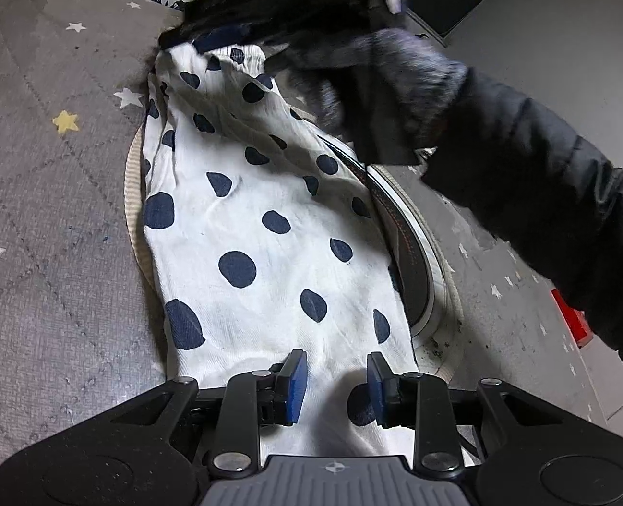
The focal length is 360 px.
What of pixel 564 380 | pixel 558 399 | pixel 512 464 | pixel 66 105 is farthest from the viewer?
pixel 564 380

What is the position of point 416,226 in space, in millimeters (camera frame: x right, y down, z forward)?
(115, -30, 379)

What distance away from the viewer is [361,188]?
1.091ft

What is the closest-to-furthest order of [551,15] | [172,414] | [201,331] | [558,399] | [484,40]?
[172,414] → [201,331] → [558,399] → [551,15] → [484,40]

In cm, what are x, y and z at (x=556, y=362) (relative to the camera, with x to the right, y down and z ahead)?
(35.6, 15.7, 41.5)

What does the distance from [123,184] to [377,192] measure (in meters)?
0.26

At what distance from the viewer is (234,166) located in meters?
0.23

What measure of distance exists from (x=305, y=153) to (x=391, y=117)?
10.6cm

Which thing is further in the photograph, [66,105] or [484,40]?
[484,40]

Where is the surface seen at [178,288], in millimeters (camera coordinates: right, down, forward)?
(-60, 15, 153)

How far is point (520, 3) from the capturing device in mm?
2031

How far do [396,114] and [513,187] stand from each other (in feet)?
0.29

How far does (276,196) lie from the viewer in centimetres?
24.3

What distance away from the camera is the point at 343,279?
22.0 cm

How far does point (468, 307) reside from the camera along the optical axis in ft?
1.09

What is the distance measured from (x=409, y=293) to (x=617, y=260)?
0.553ft

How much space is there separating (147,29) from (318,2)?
250 mm

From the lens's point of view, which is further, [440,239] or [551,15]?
[551,15]

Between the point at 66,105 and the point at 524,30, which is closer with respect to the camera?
the point at 66,105

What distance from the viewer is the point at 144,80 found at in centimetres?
24.7

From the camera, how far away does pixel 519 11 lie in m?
2.04

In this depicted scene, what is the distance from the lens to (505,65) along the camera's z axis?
7.023 ft

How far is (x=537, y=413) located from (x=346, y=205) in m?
0.24
